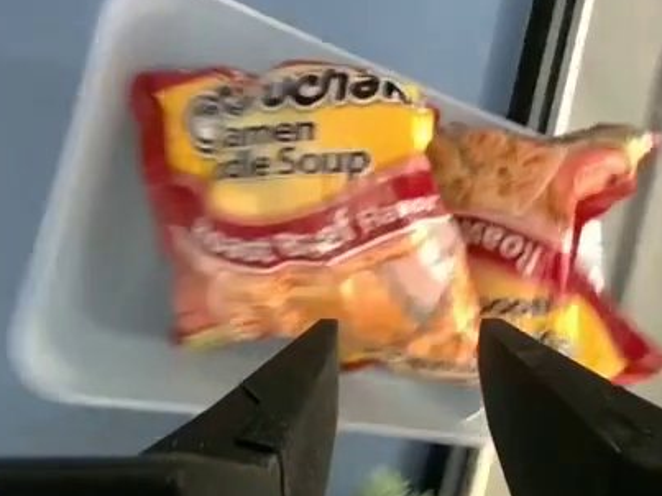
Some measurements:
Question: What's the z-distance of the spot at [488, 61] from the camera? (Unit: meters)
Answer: 0.273 m.

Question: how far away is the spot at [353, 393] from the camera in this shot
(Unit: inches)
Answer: 8.1 in.

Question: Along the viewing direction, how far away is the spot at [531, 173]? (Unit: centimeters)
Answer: 18.0 cm.

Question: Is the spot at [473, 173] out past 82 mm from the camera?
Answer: Yes.

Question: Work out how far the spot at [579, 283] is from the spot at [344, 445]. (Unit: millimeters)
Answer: 144 mm.

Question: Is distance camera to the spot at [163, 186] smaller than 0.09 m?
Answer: No.

